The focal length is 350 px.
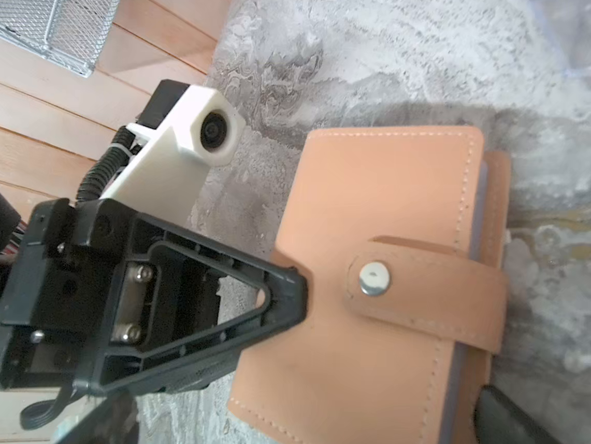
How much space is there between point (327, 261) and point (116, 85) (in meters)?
0.531

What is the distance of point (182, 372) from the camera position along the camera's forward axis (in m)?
0.129

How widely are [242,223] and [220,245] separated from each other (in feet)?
0.468

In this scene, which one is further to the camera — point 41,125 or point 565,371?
point 41,125

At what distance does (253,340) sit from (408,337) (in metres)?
0.053

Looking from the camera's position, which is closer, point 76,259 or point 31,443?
point 76,259

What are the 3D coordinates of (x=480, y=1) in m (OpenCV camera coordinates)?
(0.079, -0.087, 0.142)

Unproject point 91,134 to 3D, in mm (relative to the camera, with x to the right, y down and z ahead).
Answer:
(-303, -122, 522)

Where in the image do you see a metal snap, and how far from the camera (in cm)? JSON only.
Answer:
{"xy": [372, 277], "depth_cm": 10.6}

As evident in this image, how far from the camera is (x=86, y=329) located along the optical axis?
0.454 feet

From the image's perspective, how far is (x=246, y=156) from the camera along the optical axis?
1.020 ft

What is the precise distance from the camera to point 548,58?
11.4cm

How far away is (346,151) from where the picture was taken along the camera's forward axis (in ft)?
0.437

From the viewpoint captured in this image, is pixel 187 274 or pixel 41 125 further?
pixel 41 125

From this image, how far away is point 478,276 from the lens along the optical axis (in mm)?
95

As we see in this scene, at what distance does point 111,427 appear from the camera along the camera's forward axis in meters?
0.081

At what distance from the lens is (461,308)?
9.4 centimetres

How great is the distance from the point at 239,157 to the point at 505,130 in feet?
0.784
